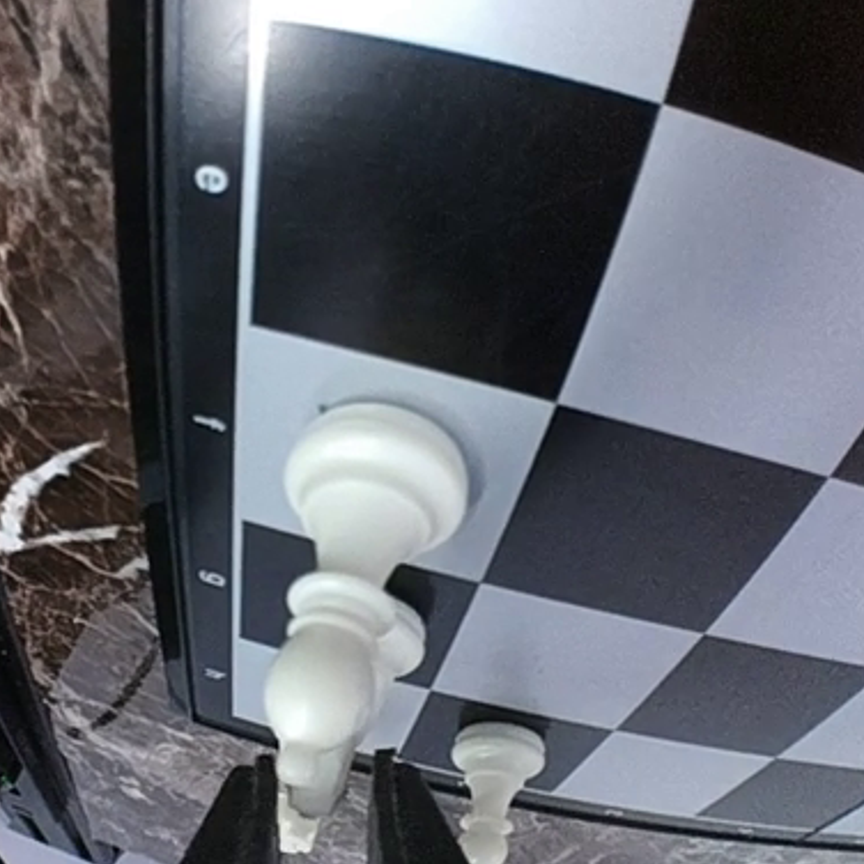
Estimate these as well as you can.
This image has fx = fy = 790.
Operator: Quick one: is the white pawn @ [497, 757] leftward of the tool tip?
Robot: no
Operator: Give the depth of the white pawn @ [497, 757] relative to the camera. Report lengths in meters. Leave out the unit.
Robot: 0.118
